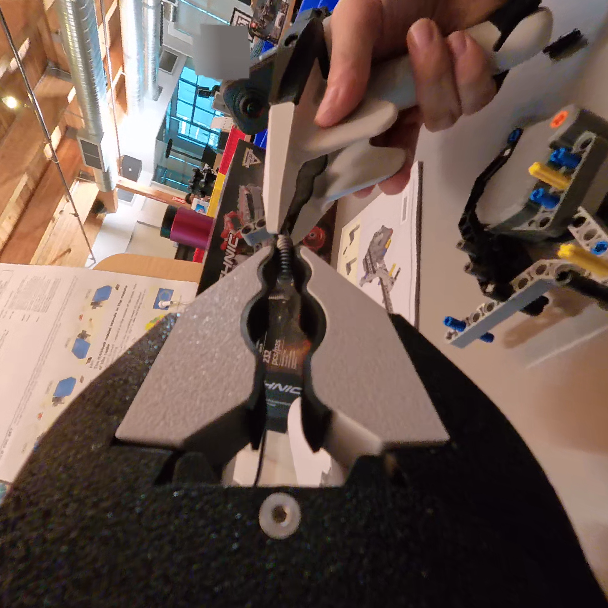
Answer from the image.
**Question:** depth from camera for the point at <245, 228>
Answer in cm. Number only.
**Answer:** 16.3

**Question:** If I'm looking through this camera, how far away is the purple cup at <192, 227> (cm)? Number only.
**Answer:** 54.7

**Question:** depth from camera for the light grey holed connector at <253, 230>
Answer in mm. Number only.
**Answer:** 157

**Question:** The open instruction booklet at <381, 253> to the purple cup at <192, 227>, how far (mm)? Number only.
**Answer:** 368

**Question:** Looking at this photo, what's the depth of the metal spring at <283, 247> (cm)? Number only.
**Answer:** 13.9

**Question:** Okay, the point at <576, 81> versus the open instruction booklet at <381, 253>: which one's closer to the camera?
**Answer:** point at <576, 81>

